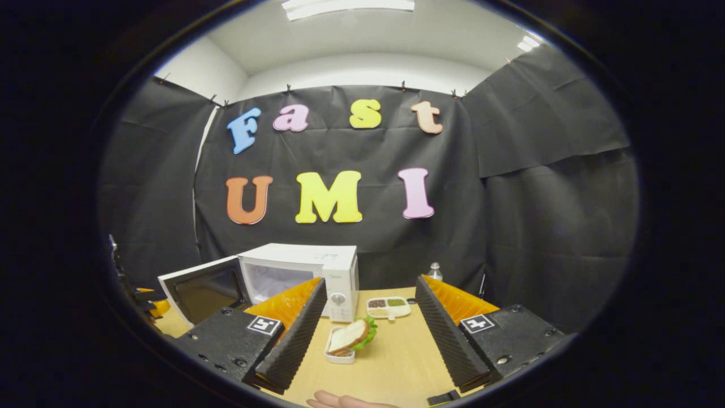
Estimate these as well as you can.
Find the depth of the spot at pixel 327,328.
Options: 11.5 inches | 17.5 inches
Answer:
17.5 inches
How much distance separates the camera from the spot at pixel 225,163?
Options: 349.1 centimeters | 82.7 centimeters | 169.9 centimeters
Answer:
82.7 centimeters
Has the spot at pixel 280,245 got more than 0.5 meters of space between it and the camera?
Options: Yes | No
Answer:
Yes
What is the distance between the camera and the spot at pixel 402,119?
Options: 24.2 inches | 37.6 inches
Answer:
37.6 inches
